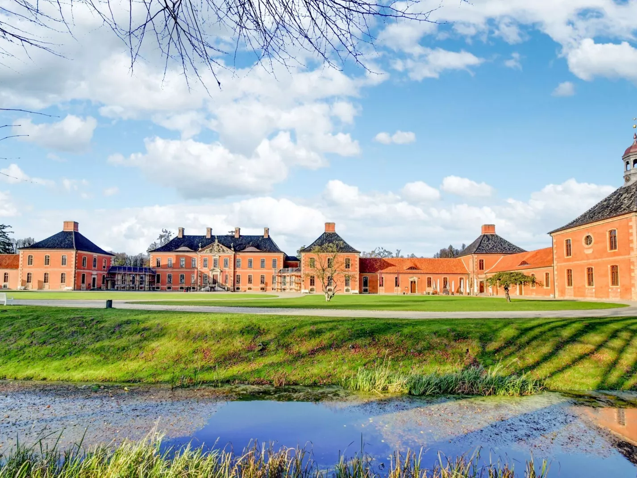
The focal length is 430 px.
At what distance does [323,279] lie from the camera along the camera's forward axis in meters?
31.4

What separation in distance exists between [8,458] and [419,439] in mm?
5208

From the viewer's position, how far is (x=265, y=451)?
5.76m

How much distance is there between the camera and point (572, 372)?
1007 centimetres

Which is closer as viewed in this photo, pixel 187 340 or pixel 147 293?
pixel 187 340

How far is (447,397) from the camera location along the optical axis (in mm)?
8684

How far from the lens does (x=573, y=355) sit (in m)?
10.8

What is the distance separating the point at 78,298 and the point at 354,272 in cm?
3305

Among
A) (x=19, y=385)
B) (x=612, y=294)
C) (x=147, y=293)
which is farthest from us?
(x=147, y=293)

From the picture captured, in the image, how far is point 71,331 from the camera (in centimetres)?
1262

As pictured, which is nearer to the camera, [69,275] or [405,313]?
[405,313]

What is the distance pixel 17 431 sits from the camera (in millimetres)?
6445

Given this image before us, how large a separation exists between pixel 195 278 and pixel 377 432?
193 ft

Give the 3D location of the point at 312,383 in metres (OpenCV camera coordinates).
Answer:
(-0.14, 3.26, 9.78)

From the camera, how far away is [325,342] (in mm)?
11497

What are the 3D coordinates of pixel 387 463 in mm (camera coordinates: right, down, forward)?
(865, 2820, 5443)

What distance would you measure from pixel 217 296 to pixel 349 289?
22113 millimetres

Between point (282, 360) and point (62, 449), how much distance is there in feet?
18.6

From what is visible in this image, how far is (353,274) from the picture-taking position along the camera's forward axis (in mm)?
53832

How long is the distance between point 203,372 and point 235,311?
7114mm

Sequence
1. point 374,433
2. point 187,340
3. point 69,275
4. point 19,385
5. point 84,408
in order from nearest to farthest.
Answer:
point 374,433, point 84,408, point 19,385, point 187,340, point 69,275

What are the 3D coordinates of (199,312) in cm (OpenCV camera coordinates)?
(-437, 273, 1601)

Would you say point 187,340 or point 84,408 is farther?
point 187,340
